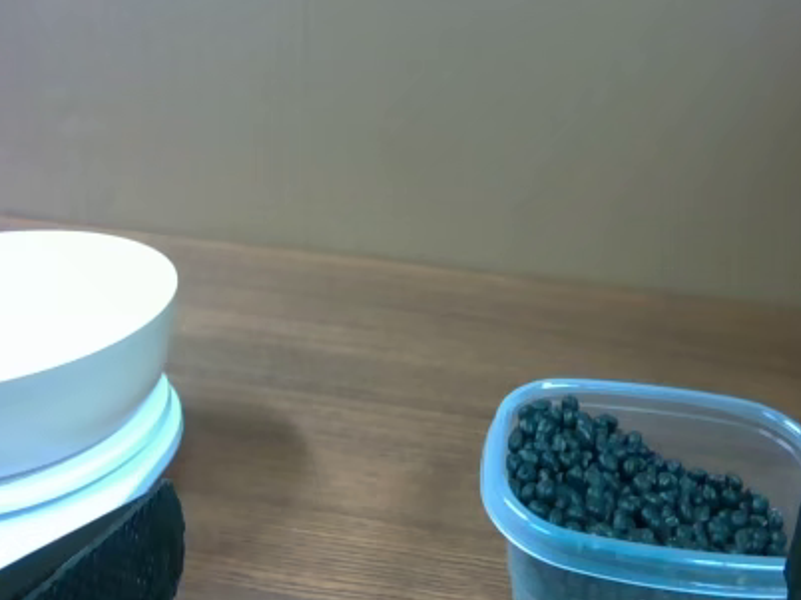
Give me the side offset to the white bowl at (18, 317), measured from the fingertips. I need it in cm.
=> 27.8 cm to the left
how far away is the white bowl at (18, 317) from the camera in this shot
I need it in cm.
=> Roughly 37.0 cm
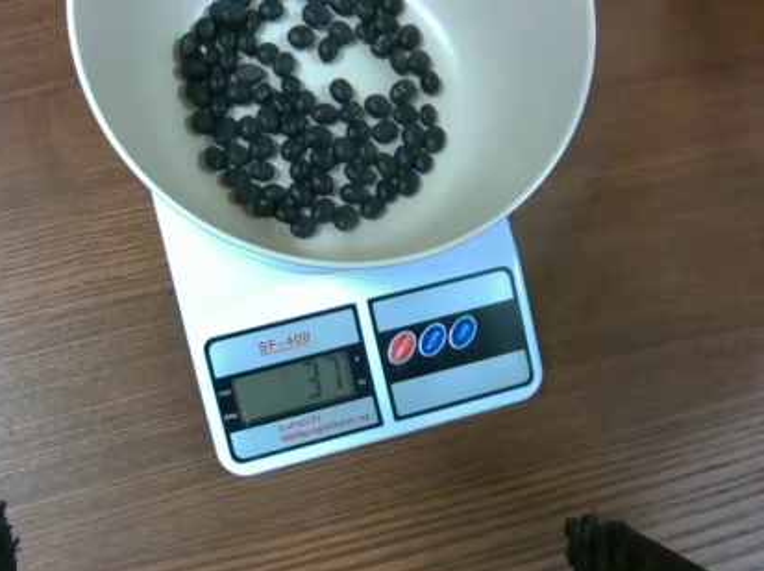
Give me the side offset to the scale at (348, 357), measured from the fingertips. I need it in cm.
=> 1.9 cm to the right
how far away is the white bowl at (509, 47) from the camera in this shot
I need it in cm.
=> Roughly 22.6 cm
